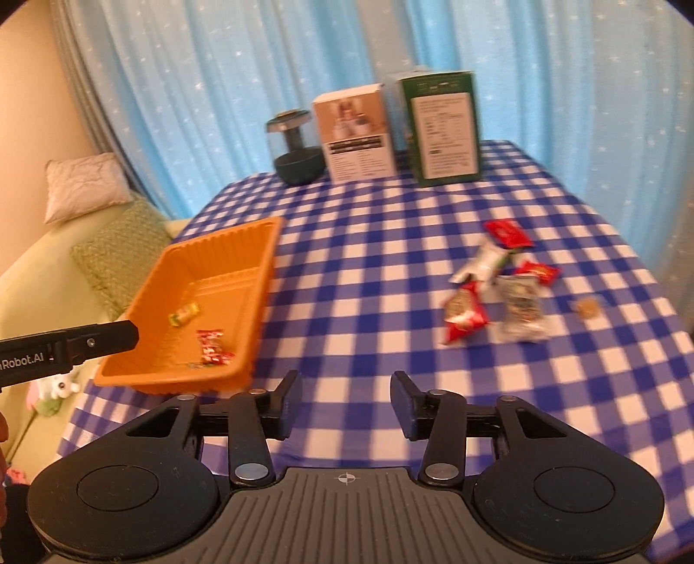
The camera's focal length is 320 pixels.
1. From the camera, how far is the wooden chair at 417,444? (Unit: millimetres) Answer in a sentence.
This photo doesn't show any wooden chair.
2. In terms of depth, which comes first from the camera: the surface at 365,423 or the surface at 328,129? Answer in a sentence.
It looks like the surface at 365,423 is nearer.
3. Locate a blue checked tablecloth with one point.
369,269
